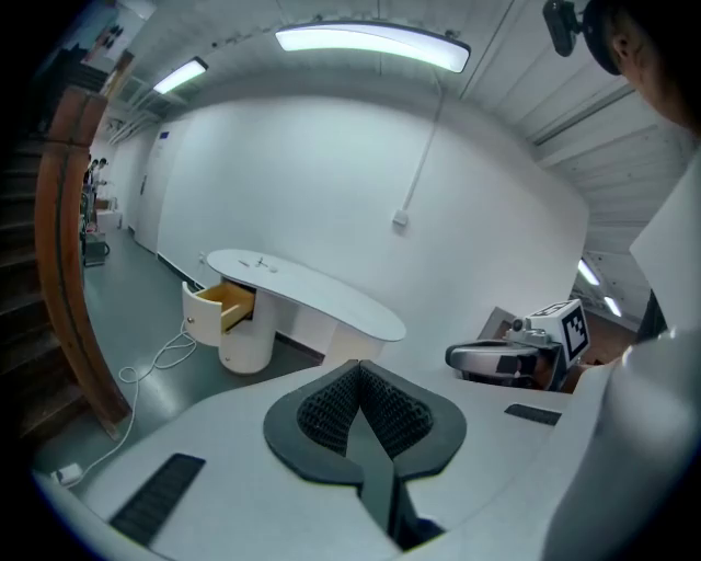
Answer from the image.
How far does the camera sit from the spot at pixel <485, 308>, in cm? About 111.8 centimeters
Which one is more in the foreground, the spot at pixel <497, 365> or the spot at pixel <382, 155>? The spot at pixel <497, 365>
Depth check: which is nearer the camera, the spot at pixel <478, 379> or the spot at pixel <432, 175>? The spot at pixel <478, 379>
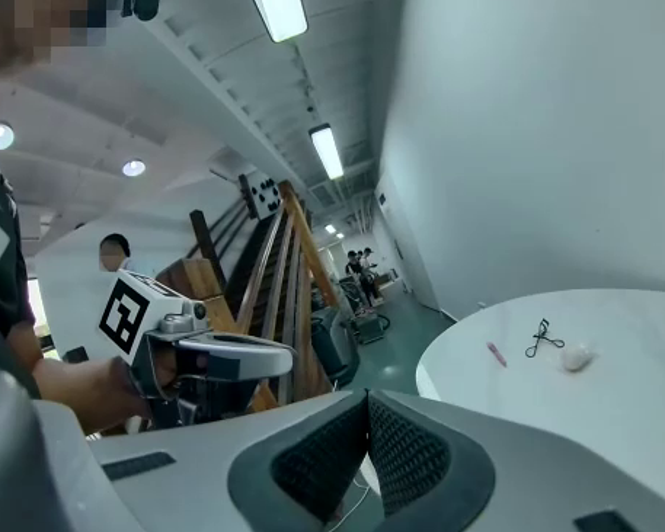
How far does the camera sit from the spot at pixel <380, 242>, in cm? About 457.1 centimeters
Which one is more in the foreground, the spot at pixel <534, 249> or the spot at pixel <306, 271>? The spot at pixel <534, 249>
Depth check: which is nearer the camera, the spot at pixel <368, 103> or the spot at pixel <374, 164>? The spot at pixel <368, 103>
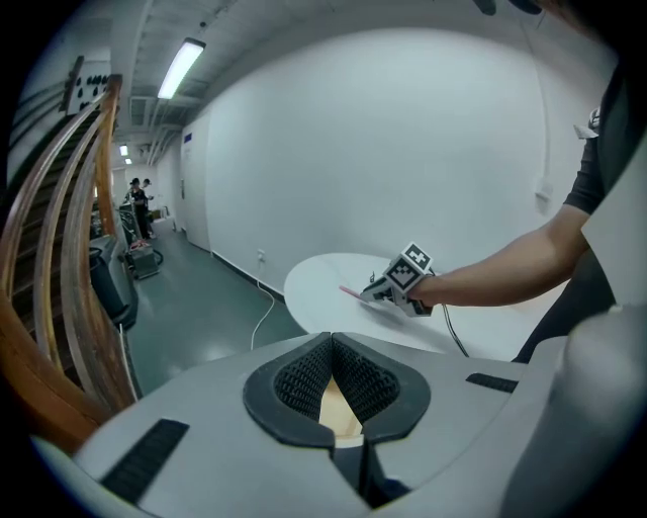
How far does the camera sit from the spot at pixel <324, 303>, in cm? About 42.2 centimeters
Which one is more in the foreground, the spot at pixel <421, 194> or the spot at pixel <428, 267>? The spot at pixel <428, 267>
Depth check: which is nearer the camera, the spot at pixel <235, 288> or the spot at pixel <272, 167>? The spot at pixel <272, 167>
